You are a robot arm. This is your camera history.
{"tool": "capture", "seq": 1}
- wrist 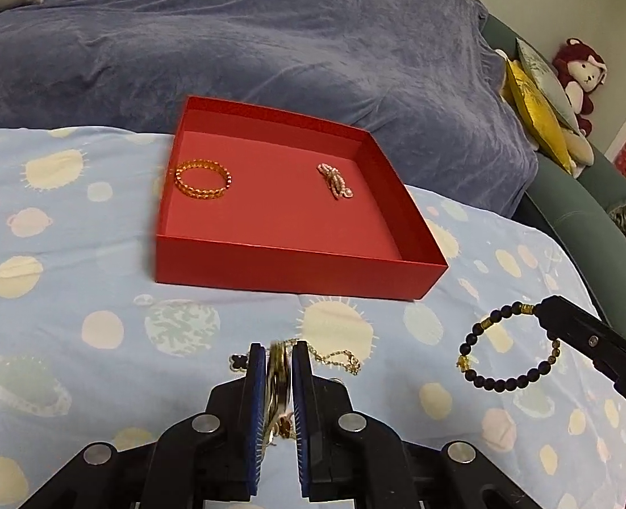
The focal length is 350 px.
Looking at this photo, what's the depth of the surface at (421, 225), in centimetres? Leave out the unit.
33.6
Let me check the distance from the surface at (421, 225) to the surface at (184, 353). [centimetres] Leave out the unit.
24.5
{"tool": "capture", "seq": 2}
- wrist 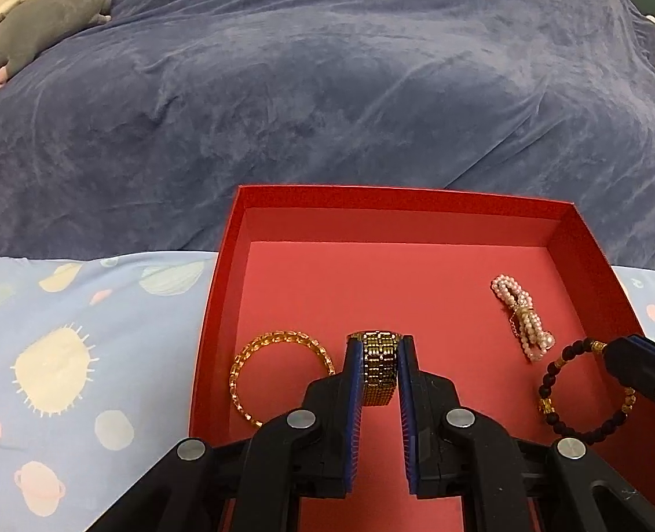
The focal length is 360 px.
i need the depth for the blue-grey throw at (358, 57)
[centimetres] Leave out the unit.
52.7
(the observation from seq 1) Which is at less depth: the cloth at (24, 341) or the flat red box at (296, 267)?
cloth
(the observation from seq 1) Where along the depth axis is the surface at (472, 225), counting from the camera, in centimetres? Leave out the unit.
49.8
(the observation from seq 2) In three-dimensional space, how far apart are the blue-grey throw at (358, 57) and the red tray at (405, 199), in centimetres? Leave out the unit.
43.2
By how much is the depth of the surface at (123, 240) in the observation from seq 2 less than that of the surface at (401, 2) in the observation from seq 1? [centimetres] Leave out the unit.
39.9
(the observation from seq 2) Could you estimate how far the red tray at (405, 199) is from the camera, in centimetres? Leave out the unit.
22.2
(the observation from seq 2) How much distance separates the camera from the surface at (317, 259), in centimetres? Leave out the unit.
24.0
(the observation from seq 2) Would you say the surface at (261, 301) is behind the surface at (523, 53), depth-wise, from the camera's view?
No
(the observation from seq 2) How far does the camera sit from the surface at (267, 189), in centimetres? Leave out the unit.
21.5
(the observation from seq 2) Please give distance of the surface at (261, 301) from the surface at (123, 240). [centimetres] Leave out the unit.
64.3
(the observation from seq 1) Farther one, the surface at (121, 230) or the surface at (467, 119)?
surface at (467, 119)
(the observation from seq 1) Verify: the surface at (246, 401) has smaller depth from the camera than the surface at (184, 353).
Yes
